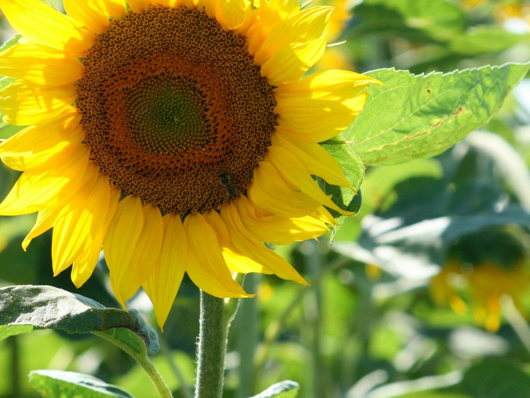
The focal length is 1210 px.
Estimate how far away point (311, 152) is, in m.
0.698
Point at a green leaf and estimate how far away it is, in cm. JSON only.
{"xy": [20, 317], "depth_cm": 66.0}
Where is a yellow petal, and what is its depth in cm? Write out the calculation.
Position in the image: (167, 268)
Opposite edges: (161, 330), (178, 215)
Span in the image = √((178 - 161)² + (330 - 215)²) = 116 px
Real span ≈ 7.0 cm
Depth = focal length · real span / span in the image = 1210 · 7.0 / 116 = 73.0 cm
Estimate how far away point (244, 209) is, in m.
0.735
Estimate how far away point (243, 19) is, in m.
0.705
